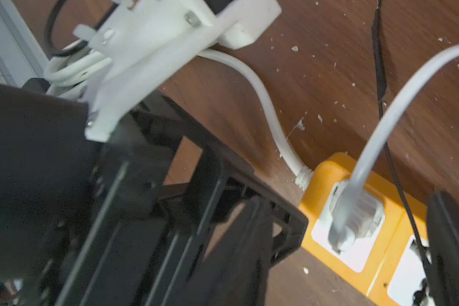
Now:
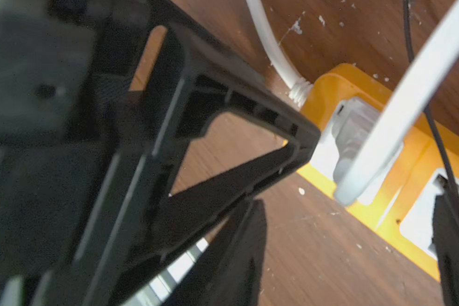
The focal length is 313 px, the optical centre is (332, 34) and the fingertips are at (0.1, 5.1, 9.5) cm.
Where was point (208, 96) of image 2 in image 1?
[231, 192]
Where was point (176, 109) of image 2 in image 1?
[213, 203]
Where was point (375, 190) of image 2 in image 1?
[365, 258]
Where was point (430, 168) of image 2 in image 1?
[406, 234]
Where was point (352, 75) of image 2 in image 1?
[344, 161]
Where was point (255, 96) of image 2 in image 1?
[261, 191]
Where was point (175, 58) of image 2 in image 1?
[213, 167]
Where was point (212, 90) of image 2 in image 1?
[233, 187]
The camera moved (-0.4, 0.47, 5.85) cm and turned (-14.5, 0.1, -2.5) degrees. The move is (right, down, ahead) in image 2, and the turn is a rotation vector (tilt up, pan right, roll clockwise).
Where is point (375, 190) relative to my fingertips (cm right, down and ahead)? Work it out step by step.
Same point in image 1: (365, 258)
Lens distortion: small, but non-square pixels can throw off triangulation
Estimated depth ≈ 13.5 cm
Right of the camera ≈ 1.9 cm
Down from the camera ≈ 6.3 cm
Offset = (right, down, depth) - fingertips = (1.9, 6.3, 13.5) - (0.1, 5.1, 9.5) = (1.8, 1.2, 4.0) cm
Between the fingers? no
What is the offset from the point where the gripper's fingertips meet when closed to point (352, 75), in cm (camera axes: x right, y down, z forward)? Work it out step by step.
Same point in image 1: (344, 161)
Lens distortion: small, but non-square pixels can throw off triangulation
Estimated depth ≈ 15.0 cm
Right of the camera ≈ 1.0 cm
Down from the camera ≈ 1.8 cm
Offset = (right, down, depth) - fingertips = (1.0, 1.8, 15.0) - (0.1, 5.1, 9.5) = (0.9, -3.3, 5.5) cm
Between the fingers? no
